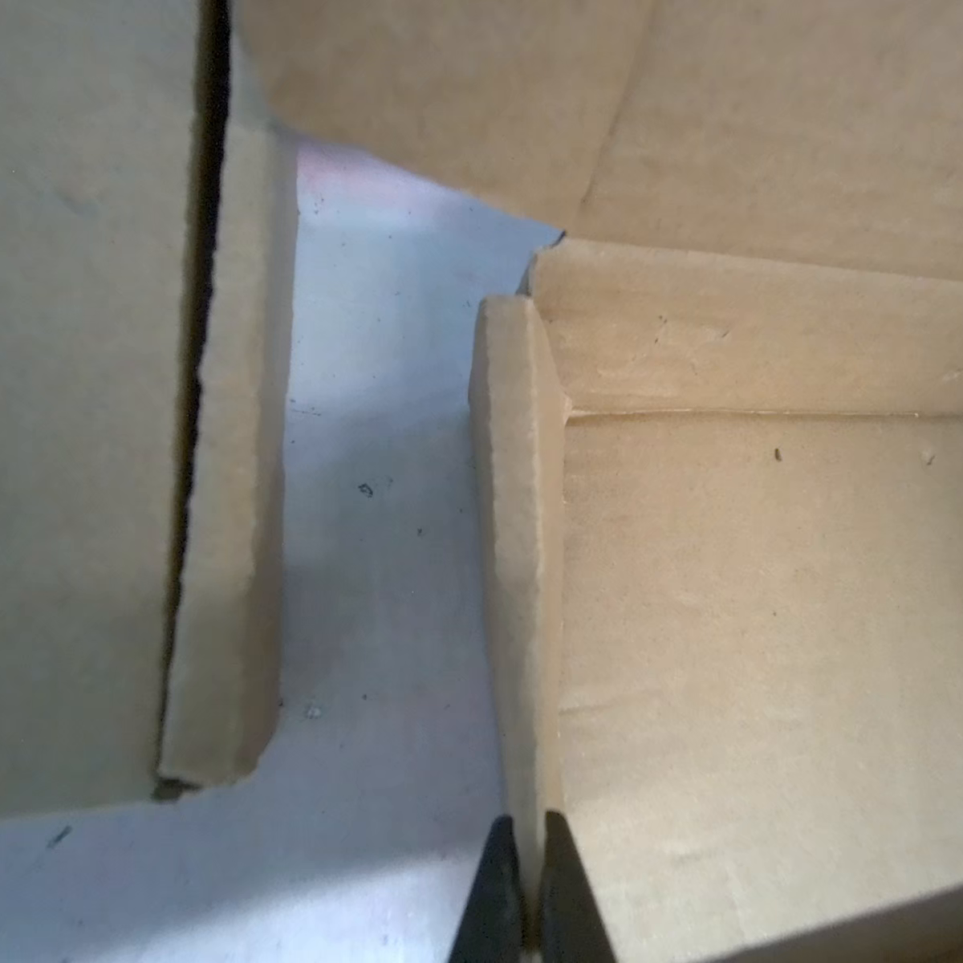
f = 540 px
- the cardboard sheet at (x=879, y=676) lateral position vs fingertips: right by 11.2 cm
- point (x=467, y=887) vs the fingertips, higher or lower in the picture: lower
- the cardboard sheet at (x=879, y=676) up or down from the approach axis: down
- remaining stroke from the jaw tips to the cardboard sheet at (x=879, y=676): 6.7 cm
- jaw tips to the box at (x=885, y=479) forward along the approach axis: 10.2 cm
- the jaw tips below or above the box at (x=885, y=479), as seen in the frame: below
